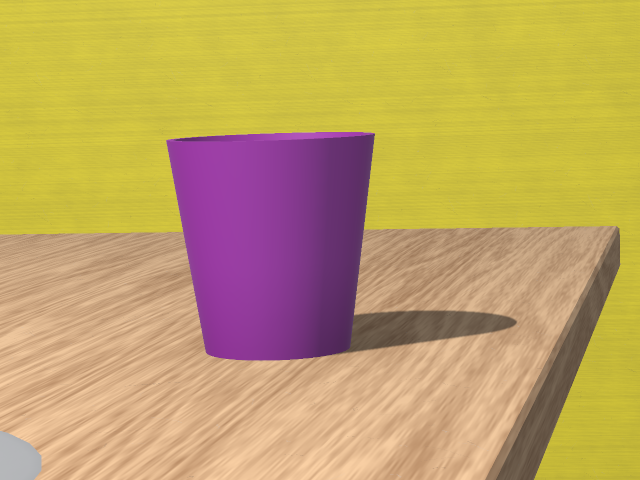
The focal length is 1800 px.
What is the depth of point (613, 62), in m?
3.204
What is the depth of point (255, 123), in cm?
327.6
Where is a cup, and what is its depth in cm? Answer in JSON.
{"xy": [274, 238], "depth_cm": 71.2}
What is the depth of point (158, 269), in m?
1.084
